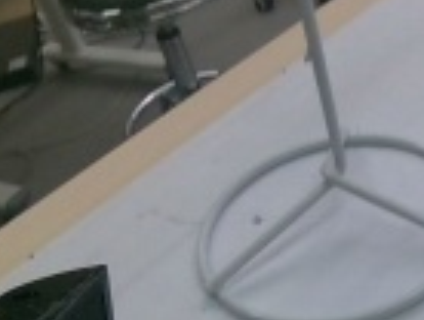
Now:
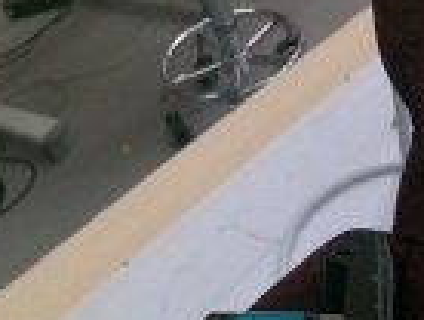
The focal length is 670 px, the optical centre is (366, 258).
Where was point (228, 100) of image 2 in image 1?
hidden
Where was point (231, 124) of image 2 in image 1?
[164, 124]
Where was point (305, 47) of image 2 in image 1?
hidden
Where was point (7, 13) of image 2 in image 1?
out of view
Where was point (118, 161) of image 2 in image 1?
hidden
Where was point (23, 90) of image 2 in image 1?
out of view
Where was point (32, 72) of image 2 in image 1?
out of view
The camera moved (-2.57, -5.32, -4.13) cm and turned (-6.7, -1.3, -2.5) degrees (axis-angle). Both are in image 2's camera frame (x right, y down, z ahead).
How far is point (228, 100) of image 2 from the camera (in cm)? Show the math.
Same point in image 1: hidden, so can't triangulate
Estimated depth: about 156.8 cm
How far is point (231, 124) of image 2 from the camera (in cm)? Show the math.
Same point in image 1: (164, 124)
Lens distortion: small
Without the rotation = (164, 124) rotated by (6.7, 1.3, 2.5) degrees = (182, 33)
Disparity in y = 33 - 124 = -91 px
Pixels from centre = 33 - 258 = -225 px
Depth = (focal length * move down - pixels from centre * move ahead) / disparity = (670 * (-5.32) - (-225) * (-4.13)) / (-91) = (-3564.4 - 929.25) / (-91) = -4493.65 / (-91) = 49.4 cm
